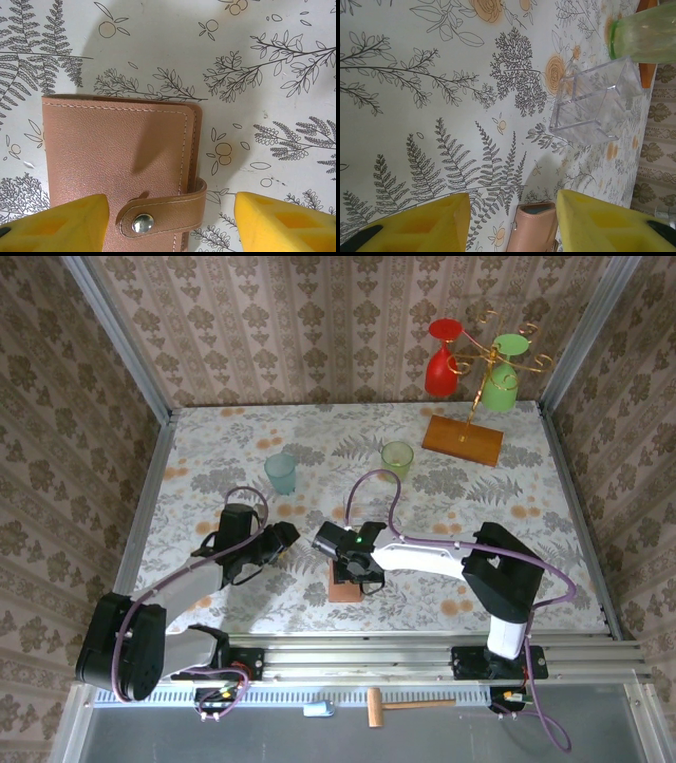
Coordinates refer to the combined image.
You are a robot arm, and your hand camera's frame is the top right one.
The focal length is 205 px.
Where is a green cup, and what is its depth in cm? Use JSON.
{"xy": [649, 31], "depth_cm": 27.7}
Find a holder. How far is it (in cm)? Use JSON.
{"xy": [537, 225], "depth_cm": 18.7}
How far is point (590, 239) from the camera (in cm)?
5.6
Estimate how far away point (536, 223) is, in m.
0.186
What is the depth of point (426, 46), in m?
0.114
